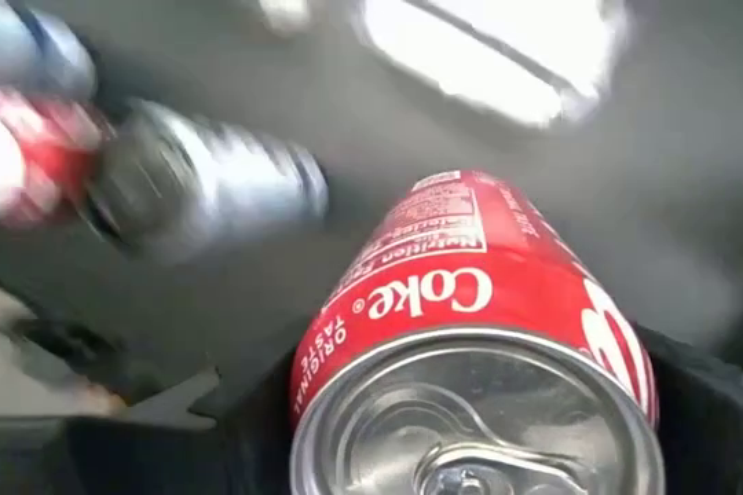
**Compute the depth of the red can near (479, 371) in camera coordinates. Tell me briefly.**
The depth is 6.2 cm.

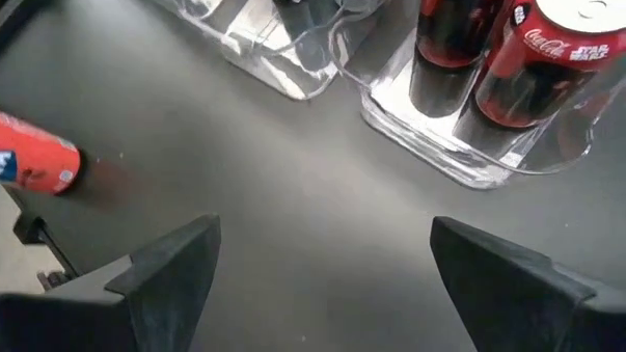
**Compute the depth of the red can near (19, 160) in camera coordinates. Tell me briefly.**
The depth is 32.5 cm.

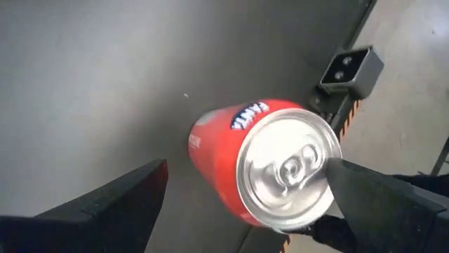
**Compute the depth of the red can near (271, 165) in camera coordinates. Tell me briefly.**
The depth is 10.0 cm.

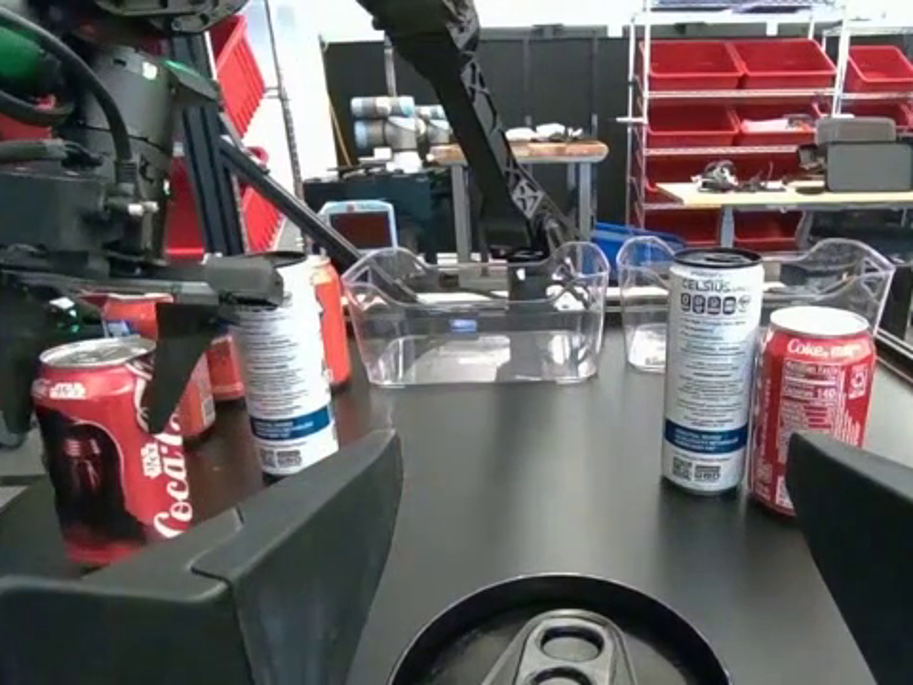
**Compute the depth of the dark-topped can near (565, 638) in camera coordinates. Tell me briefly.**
The depth is 10.7 cm.

